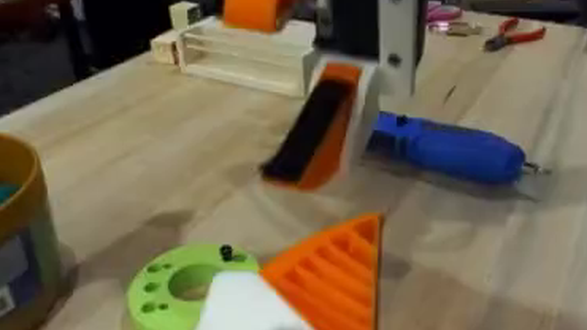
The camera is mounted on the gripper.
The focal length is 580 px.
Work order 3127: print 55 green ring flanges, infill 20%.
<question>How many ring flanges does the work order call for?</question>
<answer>55 flanges</answer>
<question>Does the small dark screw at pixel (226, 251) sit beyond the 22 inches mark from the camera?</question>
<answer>no</answer>
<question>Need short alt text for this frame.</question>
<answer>Robot gripper parts over a cluttered wooden workbench</answer>
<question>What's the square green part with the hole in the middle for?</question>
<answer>The green part is round, not square, and the photo doesn't show what it's for.</answer>
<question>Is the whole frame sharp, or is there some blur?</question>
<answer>Some blur, fairly soft overall</answer>
